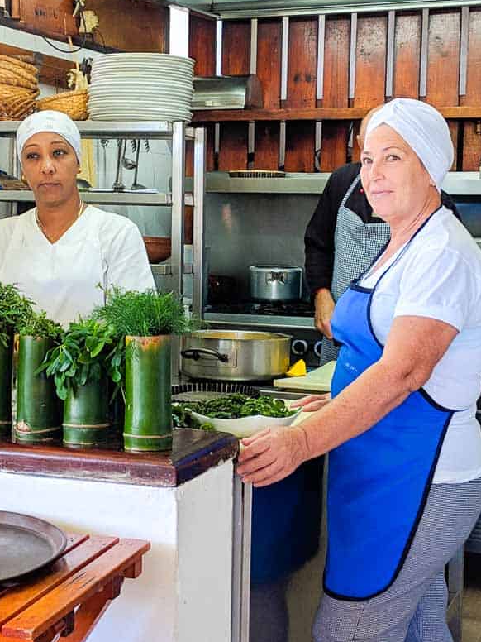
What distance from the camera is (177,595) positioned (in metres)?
1.69

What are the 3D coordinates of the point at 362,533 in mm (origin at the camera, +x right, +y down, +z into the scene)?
(274, 476, 2189)

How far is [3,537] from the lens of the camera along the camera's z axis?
1594 millimetres

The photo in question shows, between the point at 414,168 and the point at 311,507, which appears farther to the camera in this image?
the point at 311,507

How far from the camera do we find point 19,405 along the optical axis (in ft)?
5.83

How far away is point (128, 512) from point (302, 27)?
4.15 meters

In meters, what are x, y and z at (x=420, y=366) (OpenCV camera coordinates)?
(0.36, 0.09, 1.97)

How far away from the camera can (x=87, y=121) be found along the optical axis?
160 inches

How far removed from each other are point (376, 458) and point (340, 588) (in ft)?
1.03

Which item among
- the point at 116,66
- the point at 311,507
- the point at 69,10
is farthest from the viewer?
the point at 69,10

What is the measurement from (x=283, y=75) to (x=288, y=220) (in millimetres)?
800

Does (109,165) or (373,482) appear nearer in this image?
(373,482)

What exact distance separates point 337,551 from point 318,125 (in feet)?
11.2

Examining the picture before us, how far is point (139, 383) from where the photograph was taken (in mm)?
1692

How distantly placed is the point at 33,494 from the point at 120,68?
260 centimetres

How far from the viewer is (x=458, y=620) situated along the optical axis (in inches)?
134

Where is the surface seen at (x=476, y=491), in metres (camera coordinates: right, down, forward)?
(0.53, 0.38, 2.18)

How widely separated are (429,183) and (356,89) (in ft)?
10.7

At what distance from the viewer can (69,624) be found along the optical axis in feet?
4.62

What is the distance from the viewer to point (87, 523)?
68.1 inches

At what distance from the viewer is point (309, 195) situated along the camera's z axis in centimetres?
533

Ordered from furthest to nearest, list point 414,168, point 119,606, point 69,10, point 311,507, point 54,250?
point 69,10
point 54,250
point 311,507
point 414,168
point 119,606

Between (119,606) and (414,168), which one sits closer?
(119,606)
